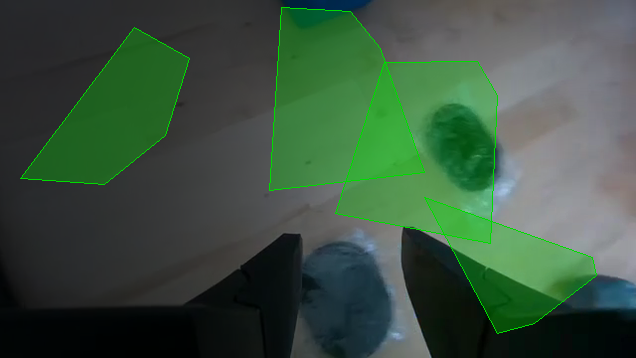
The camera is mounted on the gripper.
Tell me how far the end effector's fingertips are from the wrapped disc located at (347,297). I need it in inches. 7.0 in.
